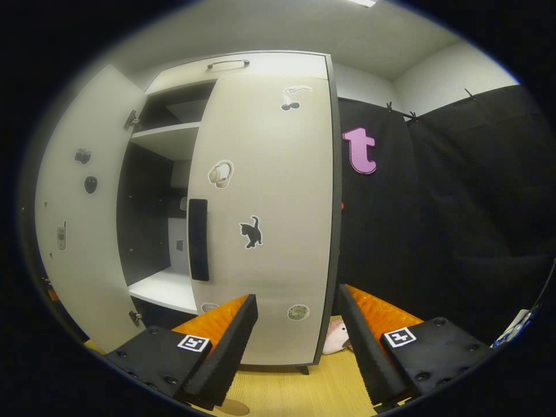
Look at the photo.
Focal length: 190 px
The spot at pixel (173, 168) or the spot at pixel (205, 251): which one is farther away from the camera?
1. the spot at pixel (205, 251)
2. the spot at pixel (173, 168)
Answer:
2
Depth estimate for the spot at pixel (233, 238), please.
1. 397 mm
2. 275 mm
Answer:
2
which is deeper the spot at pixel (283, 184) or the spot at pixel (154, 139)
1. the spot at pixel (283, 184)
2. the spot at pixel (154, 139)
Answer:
2
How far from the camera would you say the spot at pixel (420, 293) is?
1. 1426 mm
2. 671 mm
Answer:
2
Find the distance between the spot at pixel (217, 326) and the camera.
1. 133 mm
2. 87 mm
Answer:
2
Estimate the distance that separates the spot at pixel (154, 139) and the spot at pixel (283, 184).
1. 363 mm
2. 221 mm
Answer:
1
